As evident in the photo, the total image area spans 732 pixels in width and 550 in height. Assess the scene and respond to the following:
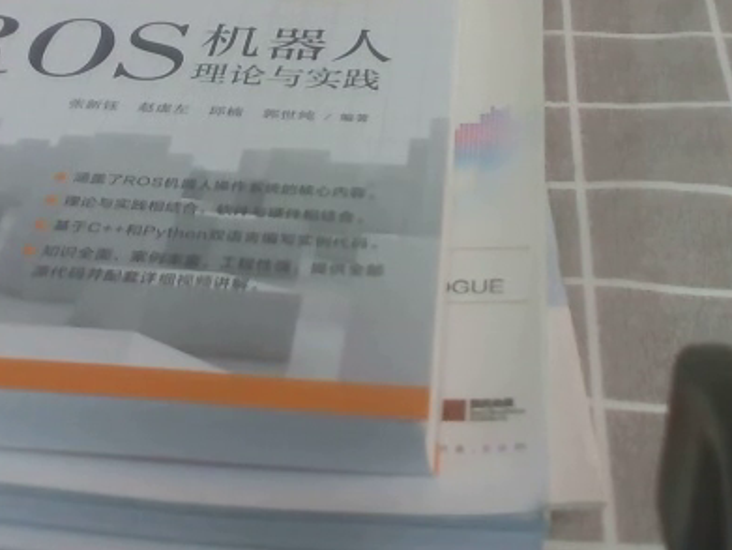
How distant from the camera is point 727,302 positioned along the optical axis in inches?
11.91

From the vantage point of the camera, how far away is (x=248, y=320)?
0.800ft

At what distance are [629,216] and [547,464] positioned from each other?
0.11m

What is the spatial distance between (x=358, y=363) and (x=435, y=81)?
0.329 feet

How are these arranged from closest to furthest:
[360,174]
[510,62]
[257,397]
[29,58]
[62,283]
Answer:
[257,397]
[62,283]
[360,174]
[29,58]
[510,62]

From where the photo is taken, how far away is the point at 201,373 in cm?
23.4

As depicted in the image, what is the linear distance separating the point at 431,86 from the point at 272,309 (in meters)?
0.09

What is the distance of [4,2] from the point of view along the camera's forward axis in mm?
331

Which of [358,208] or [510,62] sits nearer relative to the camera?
[358,208]

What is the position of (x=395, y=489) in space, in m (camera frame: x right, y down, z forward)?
(0.006, 0.044, 0.237)

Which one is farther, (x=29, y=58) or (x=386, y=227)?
(x=29, y=58)

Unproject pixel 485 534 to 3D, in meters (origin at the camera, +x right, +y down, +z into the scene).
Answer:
(0.025, 0.054, 0.239)

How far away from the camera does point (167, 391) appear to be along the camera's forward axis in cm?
23.1

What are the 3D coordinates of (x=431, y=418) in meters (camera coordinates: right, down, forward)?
(0.013, 0.029, 0.229)

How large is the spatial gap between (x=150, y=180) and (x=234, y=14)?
0.245 ft

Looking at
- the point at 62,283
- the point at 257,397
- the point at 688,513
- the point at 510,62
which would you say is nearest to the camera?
the point at 688,513

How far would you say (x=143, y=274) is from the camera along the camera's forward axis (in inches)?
9.98

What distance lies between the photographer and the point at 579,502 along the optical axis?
25.5 cm

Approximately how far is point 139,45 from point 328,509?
15.1 cm

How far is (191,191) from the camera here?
273mm

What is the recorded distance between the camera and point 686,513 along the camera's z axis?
4.51 inches

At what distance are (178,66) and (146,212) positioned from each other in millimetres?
59

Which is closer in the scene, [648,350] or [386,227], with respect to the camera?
[386,227]
